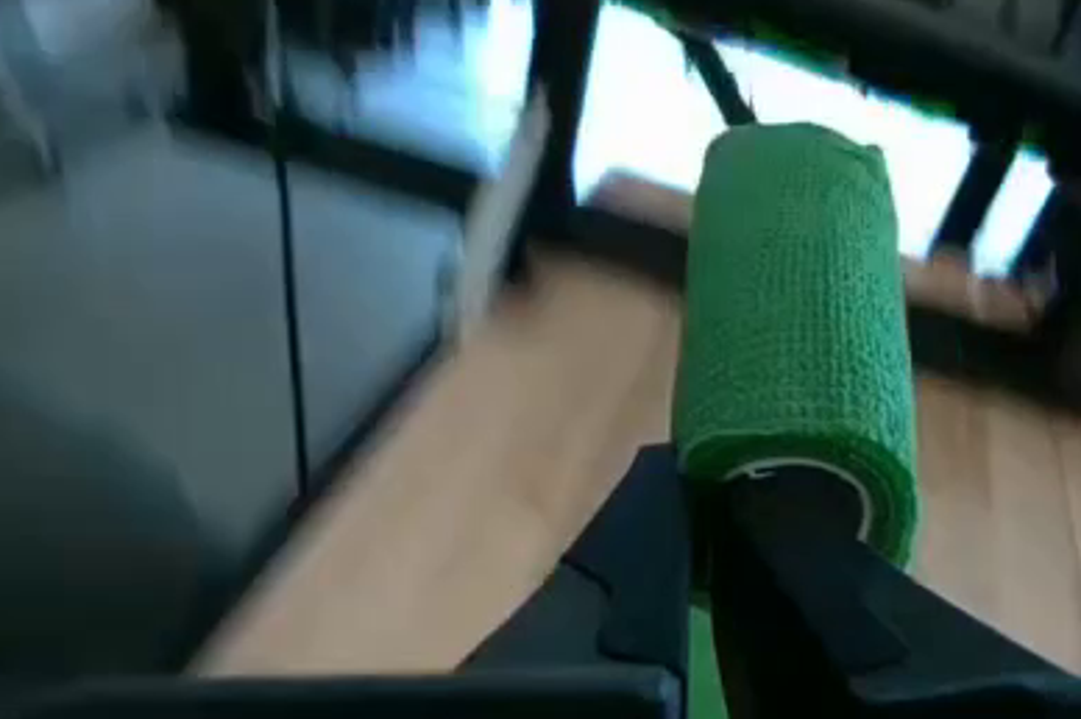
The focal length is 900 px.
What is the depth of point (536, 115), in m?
0.560
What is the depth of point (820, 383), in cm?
10.1
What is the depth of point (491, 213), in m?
0.553
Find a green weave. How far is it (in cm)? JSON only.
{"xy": [795, 388], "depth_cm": 10.1}
